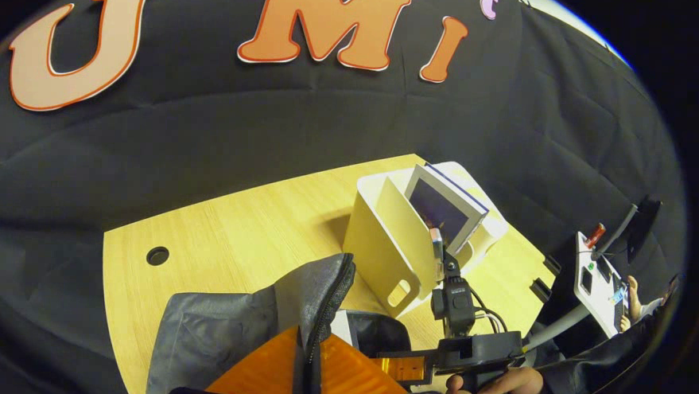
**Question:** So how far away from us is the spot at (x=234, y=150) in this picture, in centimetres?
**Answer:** About 54.2 centimetres

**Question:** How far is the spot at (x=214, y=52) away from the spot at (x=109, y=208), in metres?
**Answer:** About 0.467 metres

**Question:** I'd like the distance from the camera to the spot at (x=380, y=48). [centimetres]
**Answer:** About 52.1 centimetres

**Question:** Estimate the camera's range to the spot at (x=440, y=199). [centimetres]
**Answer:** About 46.1 centimetres

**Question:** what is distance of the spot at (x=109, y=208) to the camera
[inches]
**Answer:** About 15.8 inches

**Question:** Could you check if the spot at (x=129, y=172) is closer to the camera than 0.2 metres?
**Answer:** No

